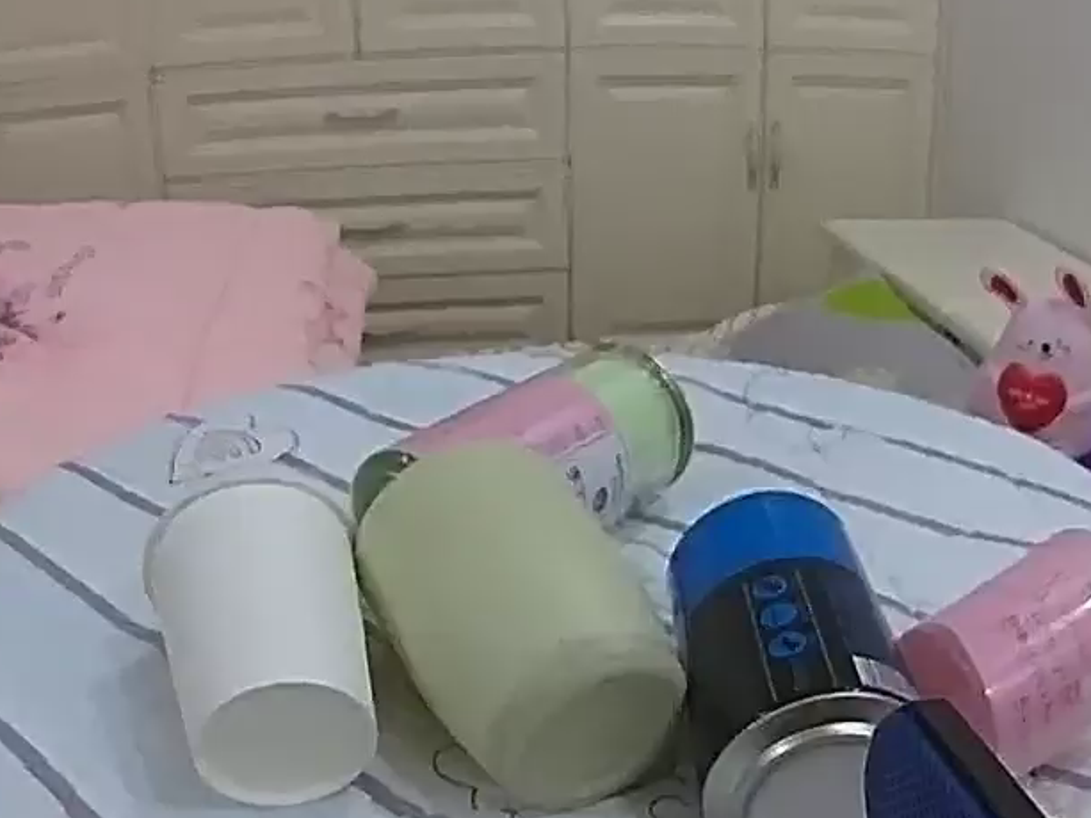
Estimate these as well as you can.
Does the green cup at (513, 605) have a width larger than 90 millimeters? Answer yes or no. No.
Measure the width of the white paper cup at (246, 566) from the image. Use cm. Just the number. 5.8
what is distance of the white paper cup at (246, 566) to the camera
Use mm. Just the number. 324
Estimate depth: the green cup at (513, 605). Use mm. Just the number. 302
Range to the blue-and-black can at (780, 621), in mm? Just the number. 282
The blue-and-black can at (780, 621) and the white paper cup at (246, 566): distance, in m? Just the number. 0.155
